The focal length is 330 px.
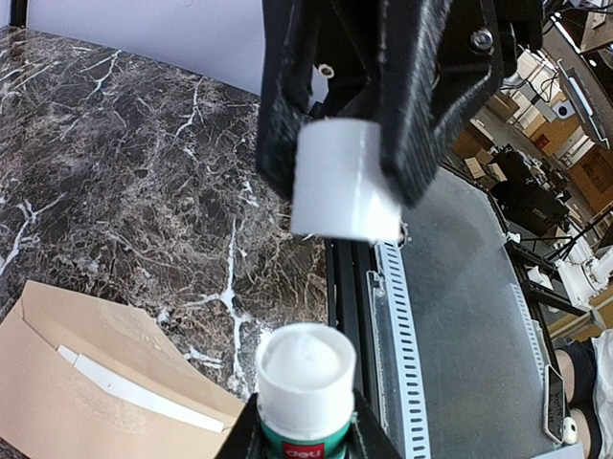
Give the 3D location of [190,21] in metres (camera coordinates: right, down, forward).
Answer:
(-0.205, -0.399, 0.515)

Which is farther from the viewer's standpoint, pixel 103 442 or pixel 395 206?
pixel 103 442

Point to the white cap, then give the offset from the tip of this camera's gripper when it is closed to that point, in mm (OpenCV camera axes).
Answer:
(345, 182), offset (6, -63, -34)

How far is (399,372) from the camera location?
340 mm

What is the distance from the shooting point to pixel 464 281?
0.506 metres

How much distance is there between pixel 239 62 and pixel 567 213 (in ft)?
13.130

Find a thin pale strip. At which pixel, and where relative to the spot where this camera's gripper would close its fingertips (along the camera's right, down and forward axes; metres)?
(134, 392), offset (-0.129, 0.071, 0.120)

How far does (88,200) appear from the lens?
0.971 ft

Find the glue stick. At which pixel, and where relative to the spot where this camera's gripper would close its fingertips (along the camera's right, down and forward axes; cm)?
(305, 375), offset (-0.1, -2.6, -3.3)

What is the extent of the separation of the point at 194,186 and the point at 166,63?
31.9cm

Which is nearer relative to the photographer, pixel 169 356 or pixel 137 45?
pixel 169 356

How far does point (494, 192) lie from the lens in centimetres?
310.3

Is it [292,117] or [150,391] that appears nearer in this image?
[292,117]

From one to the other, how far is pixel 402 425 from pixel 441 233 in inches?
14.31

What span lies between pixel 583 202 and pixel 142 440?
567.5 cm

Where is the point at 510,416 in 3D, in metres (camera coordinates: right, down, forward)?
(0.319, 0.277, 0.366)

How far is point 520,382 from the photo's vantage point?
421 mm

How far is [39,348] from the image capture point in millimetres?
193

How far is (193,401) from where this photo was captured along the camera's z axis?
234mm

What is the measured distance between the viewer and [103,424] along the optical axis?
0.614 ft
